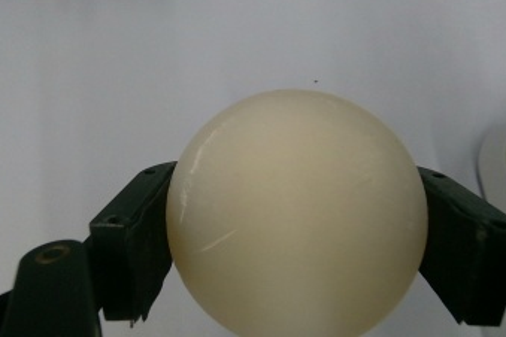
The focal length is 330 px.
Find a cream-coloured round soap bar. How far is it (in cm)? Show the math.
Location: (297, 215)
Opposite edges: (167, 213), (426, 213)
Size in the image = 426 - 167 = 259 px
Actual size ≈ 6.3 cm
Depth = focal length × actual size / size in the image = 330 × 6.3 / 259 = 8.0 cm
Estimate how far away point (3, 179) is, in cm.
16.3
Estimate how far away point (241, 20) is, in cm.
17.1
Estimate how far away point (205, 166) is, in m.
0.076
